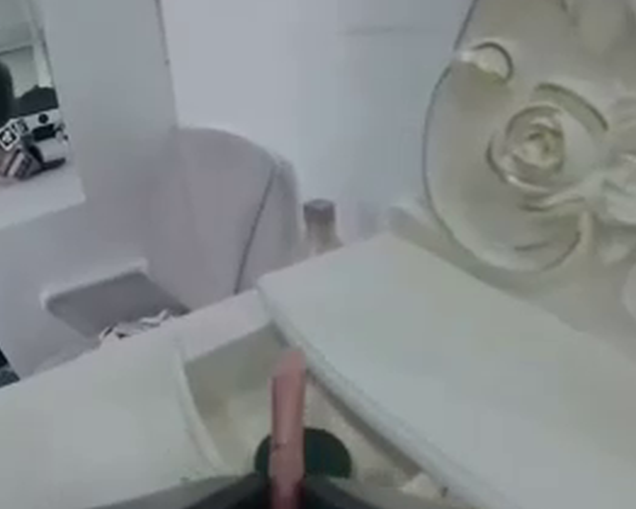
Tell me the distance between the camera and the spot at (489, 20). Answer in a sentence. Answer: The z-distance from the camera to the spot at (489, 20) is 7.3 inches.
Note to self: check how much farther the spot at (117, 284) is from the camera than the spot at (251, 100). Answer in a sentence. Answer: The depth offset of the spot at (117, 284) relative to the spot at (251, 100) is 12.0 inches.
How far apart are the spot at (117, 284) and the spot at (251, 100) in real space, point to point? Answer in a sentence. Answer: The direct distance between the spot at (117, 284) and the spot at (251, 100) works out to 22.7 inches.
More than 40 inches between the camera and the spot at (49, 52)? Answer: no
Is the spot at (503, 250) set back farther from the camera than the spot at (91, 42)? Answer: no
